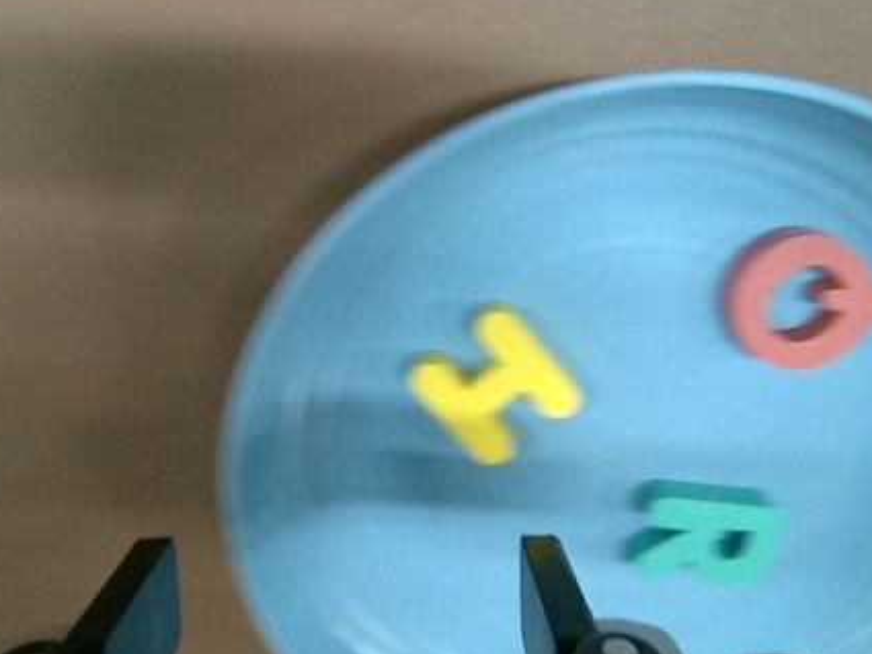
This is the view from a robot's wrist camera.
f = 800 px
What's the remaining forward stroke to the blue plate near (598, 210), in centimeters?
2.7
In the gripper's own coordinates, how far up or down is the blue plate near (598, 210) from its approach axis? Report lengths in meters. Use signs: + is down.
-0.072
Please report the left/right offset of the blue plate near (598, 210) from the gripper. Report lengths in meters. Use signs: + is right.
0.056
